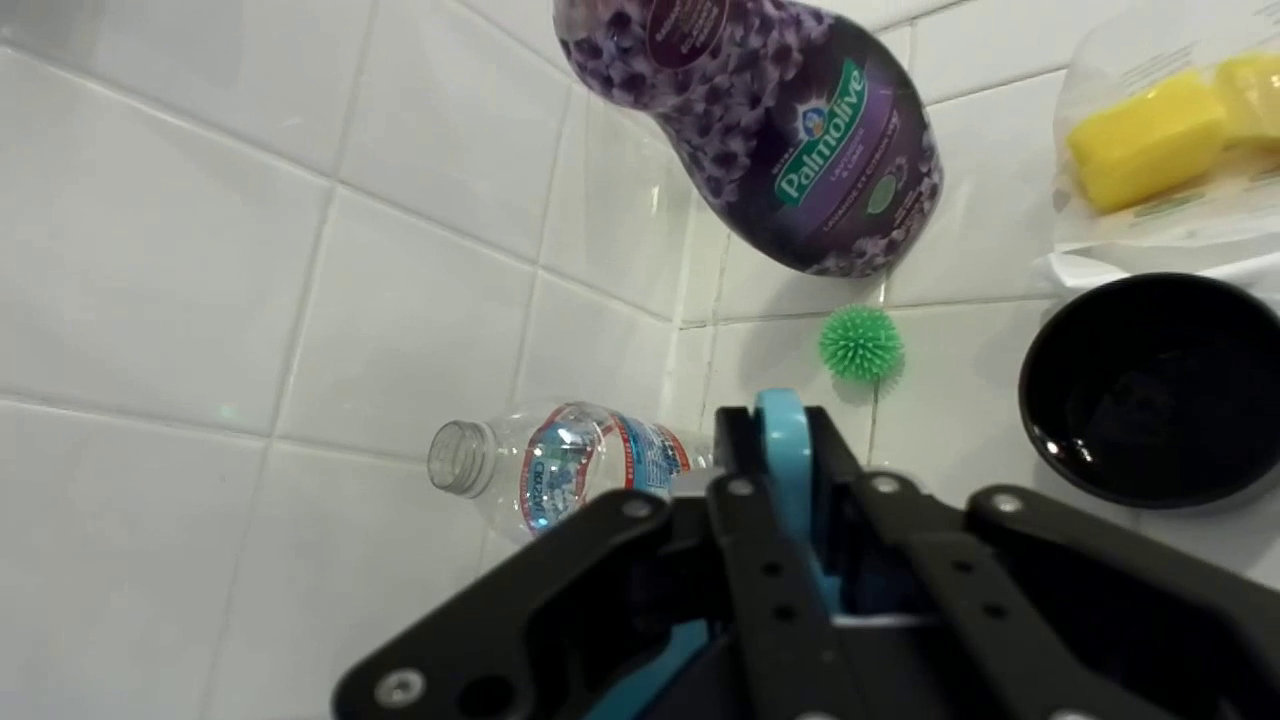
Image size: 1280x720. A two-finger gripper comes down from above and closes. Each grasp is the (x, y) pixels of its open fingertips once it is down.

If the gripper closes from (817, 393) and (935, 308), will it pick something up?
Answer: Yes

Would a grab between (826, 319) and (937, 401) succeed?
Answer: No

